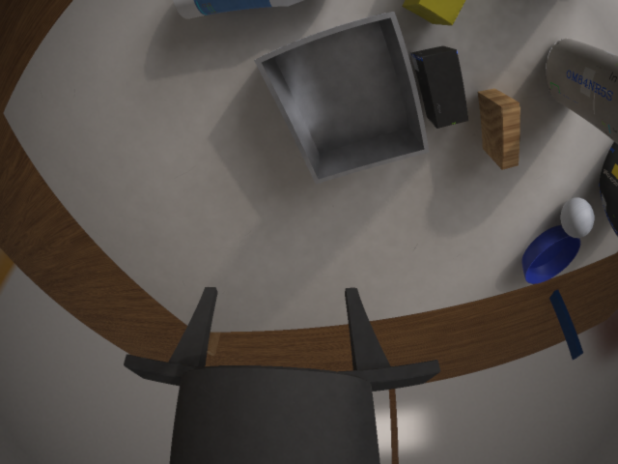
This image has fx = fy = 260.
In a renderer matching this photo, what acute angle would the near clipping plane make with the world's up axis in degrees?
45 deg
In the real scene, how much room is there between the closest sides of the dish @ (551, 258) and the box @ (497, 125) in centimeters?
19.6 cm
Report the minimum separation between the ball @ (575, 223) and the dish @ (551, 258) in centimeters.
0.7 cm
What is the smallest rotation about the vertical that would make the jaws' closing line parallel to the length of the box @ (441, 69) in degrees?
65 deg
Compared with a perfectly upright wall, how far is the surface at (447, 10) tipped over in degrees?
90 deg
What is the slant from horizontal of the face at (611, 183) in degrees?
73 deg
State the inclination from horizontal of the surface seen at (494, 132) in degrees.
90 deg
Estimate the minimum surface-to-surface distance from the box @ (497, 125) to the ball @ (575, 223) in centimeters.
16.5 cm
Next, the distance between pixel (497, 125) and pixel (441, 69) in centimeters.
7.0 cm
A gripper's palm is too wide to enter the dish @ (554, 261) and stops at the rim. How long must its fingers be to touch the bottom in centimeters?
2.8 cm
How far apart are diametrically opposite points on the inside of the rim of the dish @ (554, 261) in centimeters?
11.7 cm
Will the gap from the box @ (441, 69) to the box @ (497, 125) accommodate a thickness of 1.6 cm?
yes
